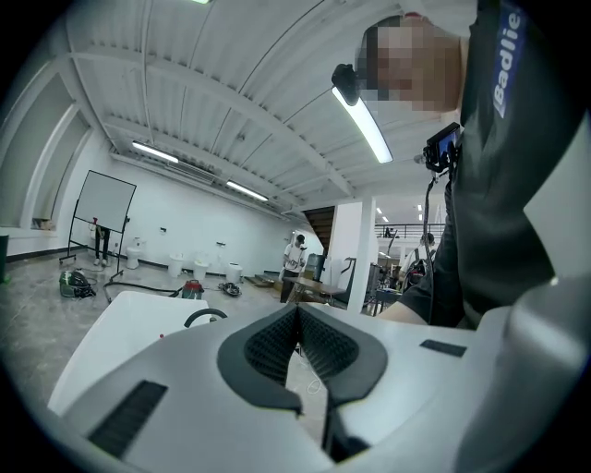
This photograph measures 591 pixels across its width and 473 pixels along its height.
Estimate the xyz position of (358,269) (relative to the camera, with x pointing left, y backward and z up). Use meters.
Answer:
(-1.240, -2.587, -0.665)

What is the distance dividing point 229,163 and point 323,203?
8.506 feet

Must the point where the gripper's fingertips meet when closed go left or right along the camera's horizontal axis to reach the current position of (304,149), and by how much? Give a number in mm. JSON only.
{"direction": "right", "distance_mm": 119}

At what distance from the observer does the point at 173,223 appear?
3.27 metres

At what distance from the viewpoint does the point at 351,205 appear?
3.67m

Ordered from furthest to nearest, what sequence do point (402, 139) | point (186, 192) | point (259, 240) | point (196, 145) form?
point (259, 240) > point (186, 192) > point (196, 145) > point (402, 139)

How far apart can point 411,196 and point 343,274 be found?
7.671 ft

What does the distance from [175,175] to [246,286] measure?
3.79 m

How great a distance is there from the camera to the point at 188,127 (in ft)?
5.80

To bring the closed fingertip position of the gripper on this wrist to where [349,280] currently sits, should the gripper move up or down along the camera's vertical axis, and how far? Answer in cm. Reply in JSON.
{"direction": "down", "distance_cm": 100.7}

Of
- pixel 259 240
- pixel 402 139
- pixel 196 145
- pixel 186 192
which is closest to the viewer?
pixel 402 139

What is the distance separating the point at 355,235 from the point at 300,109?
314.4 cm

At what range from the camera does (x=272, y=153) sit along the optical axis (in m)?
2.45

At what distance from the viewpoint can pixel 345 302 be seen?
9.676ft

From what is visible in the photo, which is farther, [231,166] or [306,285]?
[231,166]

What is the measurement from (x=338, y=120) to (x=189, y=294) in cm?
318.1

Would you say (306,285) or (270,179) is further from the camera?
(270,179)

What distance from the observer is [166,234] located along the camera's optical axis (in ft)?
10.33

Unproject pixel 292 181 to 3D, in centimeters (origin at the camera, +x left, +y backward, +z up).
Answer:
(10.0, -339.4, 138.0)

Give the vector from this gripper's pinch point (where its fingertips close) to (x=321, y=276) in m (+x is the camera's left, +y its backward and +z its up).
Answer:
(-0.770, -3.993, -1.193)

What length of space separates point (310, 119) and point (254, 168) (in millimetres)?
1906

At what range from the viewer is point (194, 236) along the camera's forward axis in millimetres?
3694

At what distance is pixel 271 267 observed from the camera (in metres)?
5.55

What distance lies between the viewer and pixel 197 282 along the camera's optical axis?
184.5 cm

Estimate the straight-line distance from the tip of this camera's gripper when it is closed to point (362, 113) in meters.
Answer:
1.70

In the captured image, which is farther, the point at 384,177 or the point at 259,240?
the point at 259,240

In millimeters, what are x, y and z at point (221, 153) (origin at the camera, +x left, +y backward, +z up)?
(1643, -2578, 1800)
